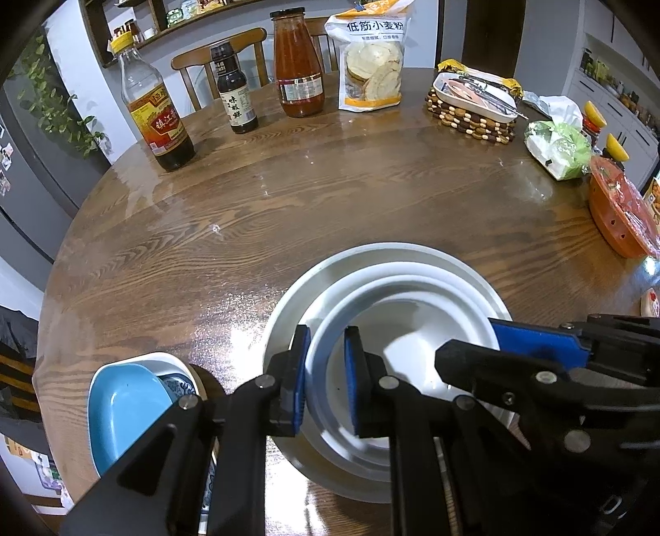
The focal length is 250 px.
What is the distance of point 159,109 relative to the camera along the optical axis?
231mm

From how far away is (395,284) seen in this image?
109mm

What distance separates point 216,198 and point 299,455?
0.272m

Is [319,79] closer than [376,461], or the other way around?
[376,461]

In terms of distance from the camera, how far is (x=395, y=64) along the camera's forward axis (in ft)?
0.917

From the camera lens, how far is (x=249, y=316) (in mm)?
193

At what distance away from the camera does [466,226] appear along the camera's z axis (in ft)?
0.717

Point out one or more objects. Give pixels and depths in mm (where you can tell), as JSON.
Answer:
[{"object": "white bowls", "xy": [396, 330], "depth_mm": 133}, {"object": "table", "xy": [289, 198], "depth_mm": 254}, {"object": "blue dish", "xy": [124, 417]}]

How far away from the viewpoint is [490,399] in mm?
61

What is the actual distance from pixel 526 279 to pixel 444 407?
18.9cm

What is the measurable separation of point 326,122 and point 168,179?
0.833 ft

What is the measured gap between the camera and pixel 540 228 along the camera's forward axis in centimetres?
21.1

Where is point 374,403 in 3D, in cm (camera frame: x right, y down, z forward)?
(1.4, 4.3, 7.3)

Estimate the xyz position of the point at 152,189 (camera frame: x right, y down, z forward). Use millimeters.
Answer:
(-278, -125, 306)

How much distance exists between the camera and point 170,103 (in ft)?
0.801

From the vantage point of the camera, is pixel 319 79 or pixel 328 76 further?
pixel 328 76

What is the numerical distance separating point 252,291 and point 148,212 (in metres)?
0.223

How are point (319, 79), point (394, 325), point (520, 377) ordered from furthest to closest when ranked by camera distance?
point (319, 79) > point (394, 325) > point (520, 377)
